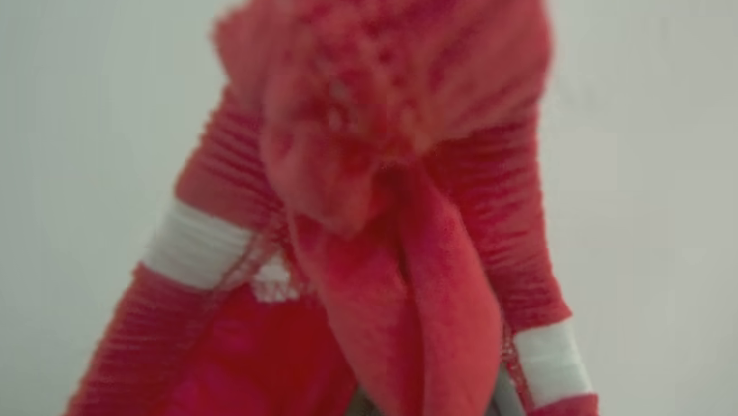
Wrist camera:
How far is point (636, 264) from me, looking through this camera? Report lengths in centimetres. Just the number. 41.3
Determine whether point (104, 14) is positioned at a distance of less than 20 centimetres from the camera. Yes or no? no
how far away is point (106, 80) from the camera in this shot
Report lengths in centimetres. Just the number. 30.8
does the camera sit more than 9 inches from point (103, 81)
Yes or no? yes
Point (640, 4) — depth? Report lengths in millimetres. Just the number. 309
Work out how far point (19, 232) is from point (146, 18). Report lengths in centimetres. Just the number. 16.1
